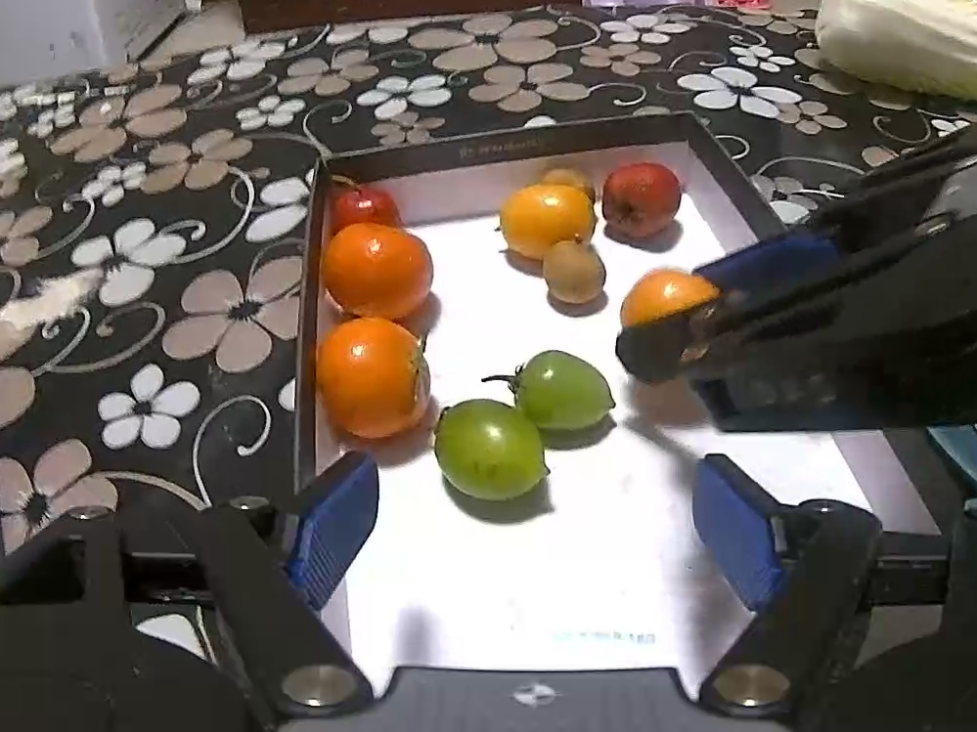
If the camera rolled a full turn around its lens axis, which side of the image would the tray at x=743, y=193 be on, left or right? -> Right
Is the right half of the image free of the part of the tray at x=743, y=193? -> No
